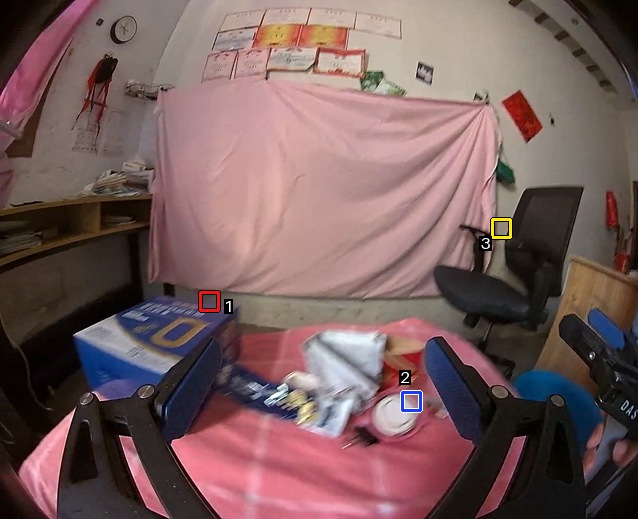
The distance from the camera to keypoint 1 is 129.0 cm.
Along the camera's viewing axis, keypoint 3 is 111.5 cm out.
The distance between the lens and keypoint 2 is 20.4 cm.
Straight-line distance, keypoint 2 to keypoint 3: 136.9 cm.
